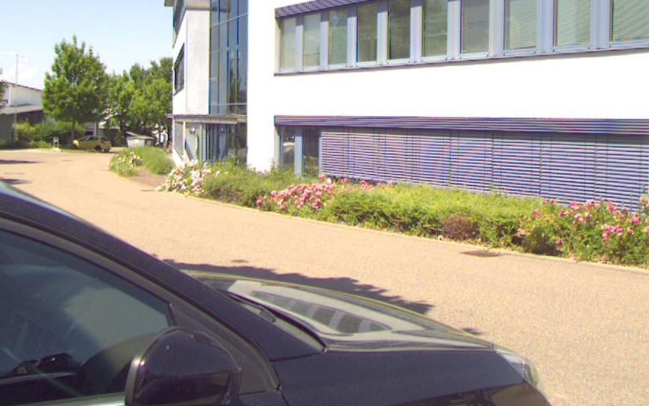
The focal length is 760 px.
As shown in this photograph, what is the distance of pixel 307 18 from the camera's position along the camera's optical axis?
22277 mm

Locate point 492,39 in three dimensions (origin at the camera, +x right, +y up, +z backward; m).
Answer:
(3.66, 3.45, -16.67)

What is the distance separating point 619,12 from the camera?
14.4 meters

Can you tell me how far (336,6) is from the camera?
2104cm

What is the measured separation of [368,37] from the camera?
68.1ft

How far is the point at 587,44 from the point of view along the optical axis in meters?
14.7

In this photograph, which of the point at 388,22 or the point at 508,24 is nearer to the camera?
the point at 508,24

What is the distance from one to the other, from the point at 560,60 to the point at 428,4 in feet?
13.3

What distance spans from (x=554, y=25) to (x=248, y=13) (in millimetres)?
11558

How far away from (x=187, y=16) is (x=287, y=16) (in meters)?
10.1

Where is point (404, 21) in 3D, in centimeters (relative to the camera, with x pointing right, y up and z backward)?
(226, 497, -2143)

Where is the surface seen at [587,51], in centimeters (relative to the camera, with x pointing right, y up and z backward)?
(499, 280, -1473)

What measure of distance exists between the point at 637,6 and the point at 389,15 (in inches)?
262

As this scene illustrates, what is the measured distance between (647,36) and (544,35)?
2.20m

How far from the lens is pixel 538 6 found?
51.8ft

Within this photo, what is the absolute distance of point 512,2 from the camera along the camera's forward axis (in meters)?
16.6

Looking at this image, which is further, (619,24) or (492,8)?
(492,8)

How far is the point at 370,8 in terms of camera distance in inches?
789

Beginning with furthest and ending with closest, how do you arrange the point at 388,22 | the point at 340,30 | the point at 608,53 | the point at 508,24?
the point at 340,30, the point at 388,22, the point at 508,24, the point at 608,53

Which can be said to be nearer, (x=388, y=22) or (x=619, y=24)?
(x=619, y=24)

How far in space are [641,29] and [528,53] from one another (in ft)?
7.53

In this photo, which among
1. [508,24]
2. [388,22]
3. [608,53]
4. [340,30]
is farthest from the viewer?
[340,30]

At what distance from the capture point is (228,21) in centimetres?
3242
